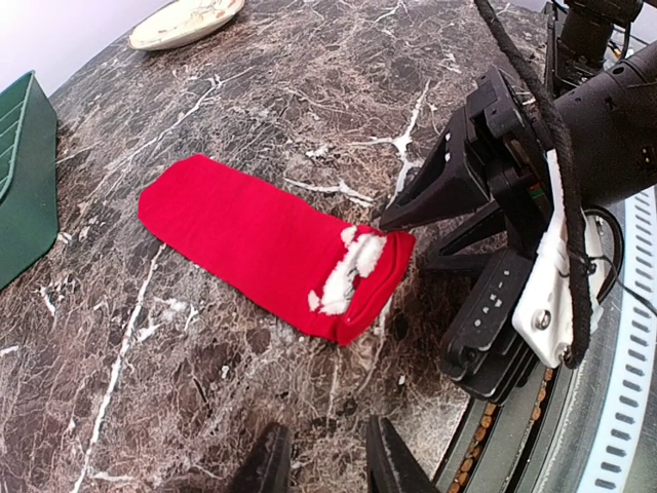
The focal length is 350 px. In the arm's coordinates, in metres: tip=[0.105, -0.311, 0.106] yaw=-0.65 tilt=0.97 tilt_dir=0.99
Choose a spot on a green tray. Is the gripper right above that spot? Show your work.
Green tray: pixel (28, 118)
Going straight down, the gripper lands at: (343, 435)
Error right in the picture ≈ -0.316 m
Error up in the picture ≈ 0.259 m
Picture right, in the arm's axes = (cos(yaw), sin(yaw)) = (cos(-0.65), sin(-0.65)) = (0.796, -0.605)
Picture up, in the arm's axes = (-sin(yaw), cos(yaw)) = (0.605, 0.796)
Move = error right * picture right + error up * picture up = -0.316 * (0.796, -0.605) + 0.259 * (0.605, 0.796) = (-0.095, 0.397) m
Goal = tip + move = (0.105, -0.311) + (-0.095, 0.397) = (0.010, 0.086) m
Length of the move = sqrt((-0.095)^2 + 0.397^2) = 0.408 m
Lined up (within 0.02 m)? 0.408 >= 0.02, so no
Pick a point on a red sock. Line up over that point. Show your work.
Red sock: pixel (324, 272)
Going straight down, the gripper lands at: (343, 435)
Error right in the picture ≈ -0.007 m
Error up in the picture ≈ 0.097 m
Picture right, in the arm's axes = (cos(yaw), sin(yaw)) = (cos(-0.65), sin(-0.65)) = (0.796, -0.605)
Picture up, in the arm's axes = (-sin(yaw), cos(yaw)) = (0.605, 0.796)
Move = error right * picture right + error up * picture up = -0.007 * (0.796, -0.605) + 0.097 * (0.605, 0.796) = (0.053, 0.081) m
Goal = tip + move = (0.105, -0.311) + (0.053, 0.081) = (0.158, -0.230) m
Length of the move = sqrt(0.053^2 + 0.081^2) = 0.097 m
Lined up to begin with (within 0.02 m)? 0.097 >= 0.02, so no
